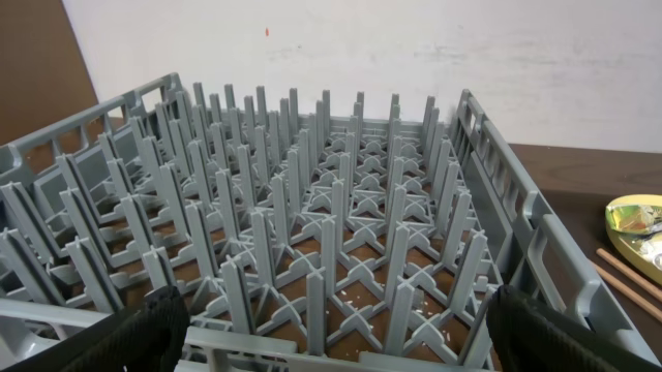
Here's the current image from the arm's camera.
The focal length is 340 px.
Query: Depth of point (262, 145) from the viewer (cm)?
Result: 41.3 centimeters
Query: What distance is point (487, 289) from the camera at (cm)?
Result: 29.0 centimeters
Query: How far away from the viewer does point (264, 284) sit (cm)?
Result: 28.6 centimeters
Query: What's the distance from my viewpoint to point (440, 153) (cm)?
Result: 39.5 centimeters
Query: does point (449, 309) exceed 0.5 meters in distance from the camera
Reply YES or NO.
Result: NO
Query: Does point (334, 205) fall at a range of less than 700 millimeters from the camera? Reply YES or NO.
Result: YES
